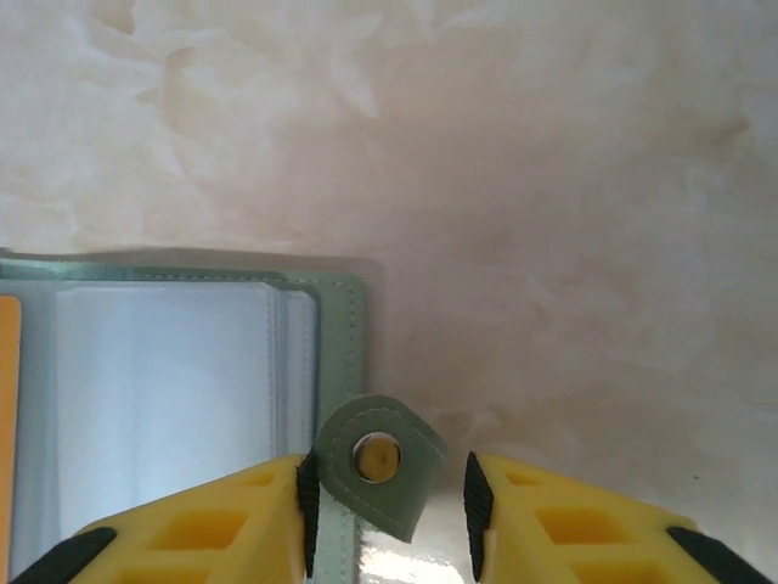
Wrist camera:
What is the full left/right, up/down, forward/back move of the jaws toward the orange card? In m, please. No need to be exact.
left 0.10 m, then up 0.02 m, then forward 0.04 m
